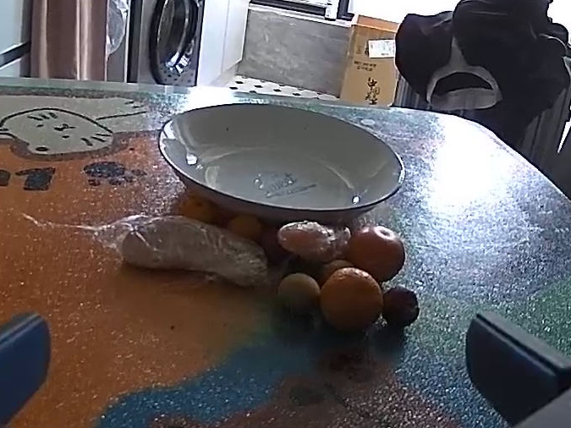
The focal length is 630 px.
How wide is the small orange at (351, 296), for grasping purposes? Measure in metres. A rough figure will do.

0.04 m

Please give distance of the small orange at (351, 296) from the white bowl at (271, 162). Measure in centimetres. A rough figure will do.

22 cm

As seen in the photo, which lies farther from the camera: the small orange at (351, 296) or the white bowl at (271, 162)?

The white bowl

